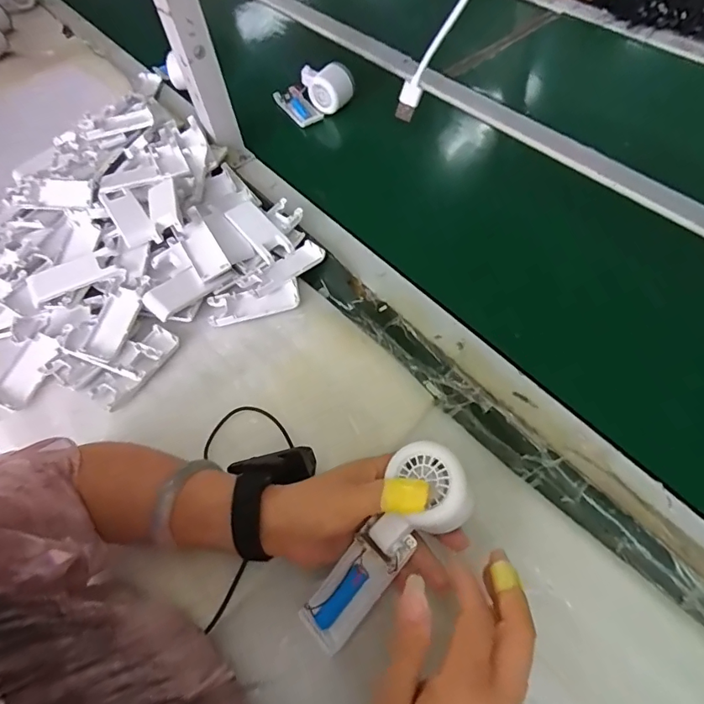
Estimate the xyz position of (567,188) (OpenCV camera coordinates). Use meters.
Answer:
(0.341, -0.258, 0.738)

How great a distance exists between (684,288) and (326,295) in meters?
0.57

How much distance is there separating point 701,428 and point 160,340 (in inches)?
30.55

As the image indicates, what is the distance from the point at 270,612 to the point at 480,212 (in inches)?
27.18

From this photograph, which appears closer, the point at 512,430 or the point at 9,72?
the point at 512,430

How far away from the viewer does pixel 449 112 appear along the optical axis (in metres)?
0.77

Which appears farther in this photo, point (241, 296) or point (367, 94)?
point (367, 94)

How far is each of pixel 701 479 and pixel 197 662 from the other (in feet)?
2.36

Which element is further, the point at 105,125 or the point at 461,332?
the point at 105,125

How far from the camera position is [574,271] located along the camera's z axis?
784 mm

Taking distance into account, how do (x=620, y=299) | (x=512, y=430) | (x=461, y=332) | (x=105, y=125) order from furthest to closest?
(x=620, y=299) > (x=105, y=125) > (x=461, y=332) > (x=512, y=430)

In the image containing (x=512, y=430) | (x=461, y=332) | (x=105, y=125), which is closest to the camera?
(x=512, y=430)

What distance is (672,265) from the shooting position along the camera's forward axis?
72.4 cm

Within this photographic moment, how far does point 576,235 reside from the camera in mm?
763

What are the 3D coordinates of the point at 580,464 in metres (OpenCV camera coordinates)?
(0.205, 0.101, 0.419)

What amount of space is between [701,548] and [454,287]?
568 mm

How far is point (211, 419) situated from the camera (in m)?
0.46

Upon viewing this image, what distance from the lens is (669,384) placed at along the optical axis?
74.0 centimetres

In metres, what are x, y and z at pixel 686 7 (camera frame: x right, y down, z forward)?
(0.572, -0.589, 0.797)

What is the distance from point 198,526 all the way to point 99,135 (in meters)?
0.59

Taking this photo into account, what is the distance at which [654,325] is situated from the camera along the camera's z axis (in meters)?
0.75

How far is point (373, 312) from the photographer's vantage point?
0.53m

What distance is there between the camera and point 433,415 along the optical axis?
1.469ft
